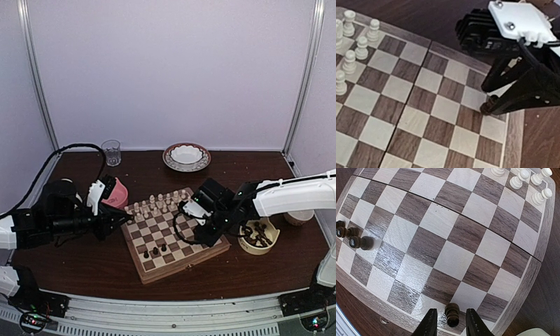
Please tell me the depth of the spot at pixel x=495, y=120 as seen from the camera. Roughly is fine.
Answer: 330mm
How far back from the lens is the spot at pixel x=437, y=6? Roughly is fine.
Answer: 480mm
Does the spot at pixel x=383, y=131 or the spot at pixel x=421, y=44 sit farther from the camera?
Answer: the spot at pixel x=421, y=44
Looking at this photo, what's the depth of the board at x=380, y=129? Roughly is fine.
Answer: 273mm
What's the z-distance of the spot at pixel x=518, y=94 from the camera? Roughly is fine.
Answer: 267mm
